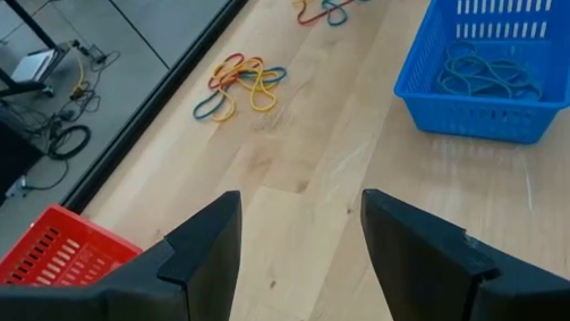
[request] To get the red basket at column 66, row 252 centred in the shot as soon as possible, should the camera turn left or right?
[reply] Left.
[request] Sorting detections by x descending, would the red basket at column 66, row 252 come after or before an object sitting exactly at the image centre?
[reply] After.
